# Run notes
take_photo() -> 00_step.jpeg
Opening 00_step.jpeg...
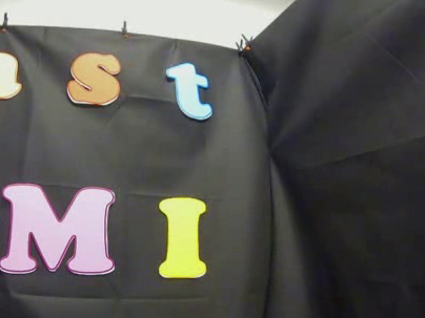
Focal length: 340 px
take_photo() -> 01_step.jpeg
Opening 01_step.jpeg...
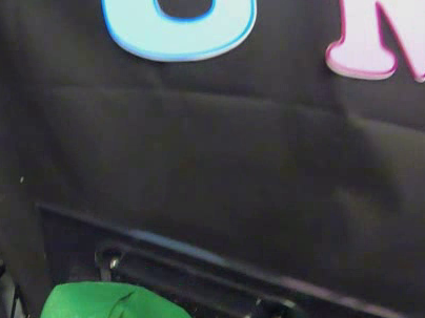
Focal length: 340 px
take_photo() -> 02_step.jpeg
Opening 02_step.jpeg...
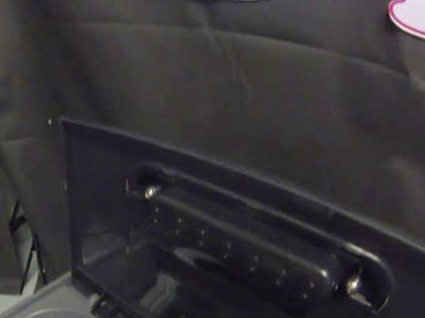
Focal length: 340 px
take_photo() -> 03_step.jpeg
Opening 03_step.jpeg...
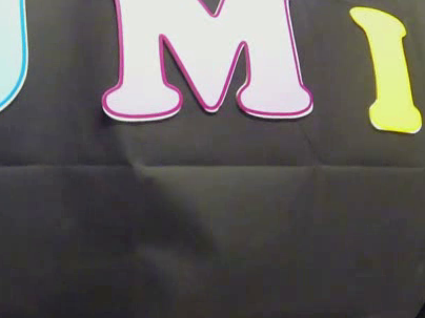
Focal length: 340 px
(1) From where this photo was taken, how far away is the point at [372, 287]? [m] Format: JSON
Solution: {"answer_m": 0.655}
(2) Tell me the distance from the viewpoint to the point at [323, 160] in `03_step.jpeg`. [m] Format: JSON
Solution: {"answer_m": 0.591}
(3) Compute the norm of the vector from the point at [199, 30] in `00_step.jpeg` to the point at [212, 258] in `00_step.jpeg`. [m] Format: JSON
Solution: {"answer_m": 1.284}
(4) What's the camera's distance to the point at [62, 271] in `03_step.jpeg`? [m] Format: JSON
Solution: {"answer_m": 0.459}
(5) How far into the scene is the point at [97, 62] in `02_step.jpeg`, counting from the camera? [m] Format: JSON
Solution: {"answer_m": 0.656}
